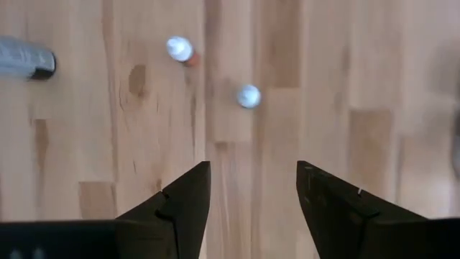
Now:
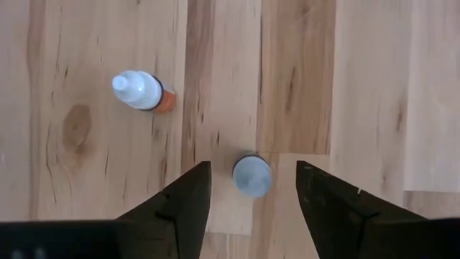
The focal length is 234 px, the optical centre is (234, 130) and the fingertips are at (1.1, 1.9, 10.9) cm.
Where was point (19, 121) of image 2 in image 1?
[101, 77]
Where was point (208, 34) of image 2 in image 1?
[217, 13]
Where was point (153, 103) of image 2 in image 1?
[187, 58]
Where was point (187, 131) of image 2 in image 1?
[208, 77]
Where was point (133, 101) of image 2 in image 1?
[176, 55]
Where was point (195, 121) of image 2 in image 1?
[213, 70]
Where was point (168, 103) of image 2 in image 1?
[195, 59]
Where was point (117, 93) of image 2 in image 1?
[168, 48]
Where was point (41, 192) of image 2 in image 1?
[118, 123]
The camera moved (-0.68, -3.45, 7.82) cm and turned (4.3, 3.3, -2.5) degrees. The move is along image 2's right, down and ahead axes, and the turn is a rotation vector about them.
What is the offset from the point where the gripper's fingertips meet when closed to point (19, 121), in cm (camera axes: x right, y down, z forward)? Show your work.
Same point in image 1: (101, 77)
Lens distortion: small
Corrected for the turn = (101, 77) rotated by (-4.3, -3.3, 2.5) degrees = (87, 88)
Disparity in x = 87 - 19 = 68 px
Pixels from centre = 87 - 234 = -147 px
Depth = (focal length * move right - pixels from centre * move ahead) / disparity = (234 * (-0.68) - (-147) * 7.82) / 68 = (-159.12 - (-1149.54)) / 68 = 990.42 / 68 = 14.6 cm
Right of the camera: about -13.7 cm
Down from the camera: about -0.6 cm
Offset = (right, down, depth) - fingertips = (-13.7, -0.6, 14.6) - (1.1, 1.9, 10.9) = (-14.8, -2.5, 3.7) cm
Between the fingers? no
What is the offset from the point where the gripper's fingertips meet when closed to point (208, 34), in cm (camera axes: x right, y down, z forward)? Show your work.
Same point in image 1: (217, 13)
Lens distortion: small
Corrected for the turn = (217, 13) rotated by (-4.3, -3.3, 2.5) degrees = (209, 33)
Disparity in x = 209 - 208 = 1 px, too small to triangulate
Estimated depth: about 14.0 cm
Right of the camera = (x - centre x) * depth / focal length = (208 - 234) * 14.0 / 234 = -1.6 cm
Down from the camera = (y - centre y) * depth / focal length = (34 - 130) * 14.0 / 234 = -5.7 cm
Offset = (right, down, depth) - fingertips = (-1.6, -5.7, 14.0) - (1.1, 1.9, 10.9) = (-2.7, -7.6, 3.1) cm
Between the fingers? no
